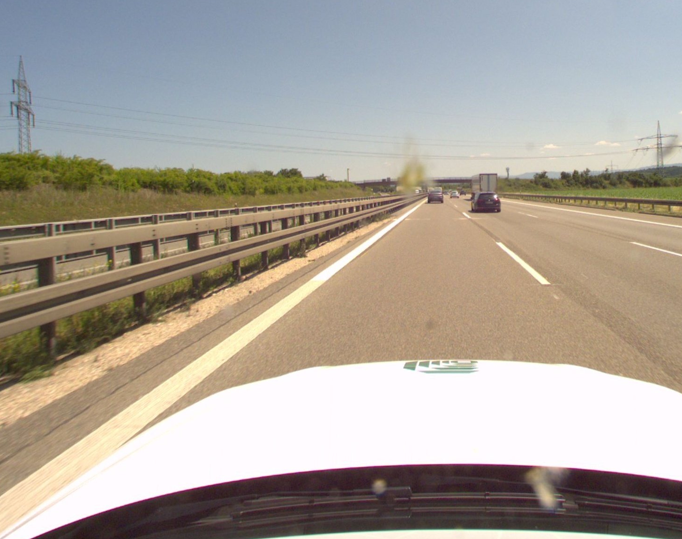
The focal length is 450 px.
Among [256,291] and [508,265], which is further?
[508,265]

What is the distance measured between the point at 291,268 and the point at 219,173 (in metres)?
74.3

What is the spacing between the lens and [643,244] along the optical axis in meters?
10.8

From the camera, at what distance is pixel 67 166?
4707 centimetres

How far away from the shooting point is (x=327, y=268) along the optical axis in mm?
9719

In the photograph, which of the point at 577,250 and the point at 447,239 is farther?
the point at 447,239

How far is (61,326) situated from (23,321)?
70.8 inches

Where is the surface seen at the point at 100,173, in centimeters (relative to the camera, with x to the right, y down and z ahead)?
(-2282, -971, 4943)

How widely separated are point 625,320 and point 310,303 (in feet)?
13.2

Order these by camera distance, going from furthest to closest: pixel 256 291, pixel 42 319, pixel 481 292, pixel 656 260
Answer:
pixel 656 260 → pixel 256 291 → pixel 481 292 → pixel 42 319

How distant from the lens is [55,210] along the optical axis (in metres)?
39.4

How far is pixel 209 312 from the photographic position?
6631mm

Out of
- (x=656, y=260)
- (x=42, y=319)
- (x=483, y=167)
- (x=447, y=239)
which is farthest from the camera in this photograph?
(x=483, y=167)

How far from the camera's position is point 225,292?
7839 mm

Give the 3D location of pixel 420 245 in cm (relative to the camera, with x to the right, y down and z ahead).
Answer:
(227, -66, 1264)

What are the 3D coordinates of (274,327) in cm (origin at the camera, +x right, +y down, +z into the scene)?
(-67, 61, 559)

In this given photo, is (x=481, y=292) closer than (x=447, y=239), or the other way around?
(x=481, y=292)

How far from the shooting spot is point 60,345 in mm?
5204

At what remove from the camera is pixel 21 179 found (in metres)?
39.8

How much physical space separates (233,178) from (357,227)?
62416 millimetres

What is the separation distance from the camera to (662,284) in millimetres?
6299

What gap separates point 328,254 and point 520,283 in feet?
18.1

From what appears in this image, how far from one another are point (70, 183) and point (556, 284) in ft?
151
